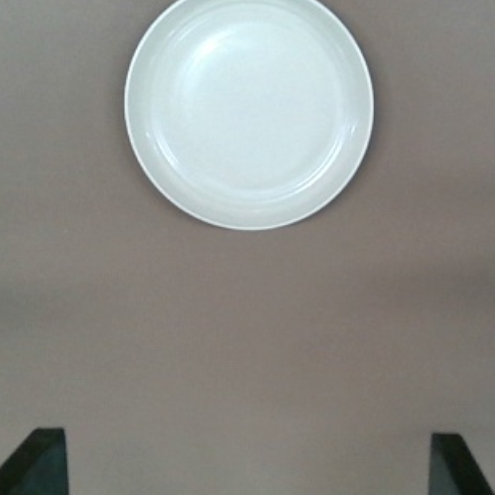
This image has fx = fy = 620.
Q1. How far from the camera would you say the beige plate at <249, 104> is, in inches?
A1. 20.1 in

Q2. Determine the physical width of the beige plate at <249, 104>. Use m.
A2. 0.199 m

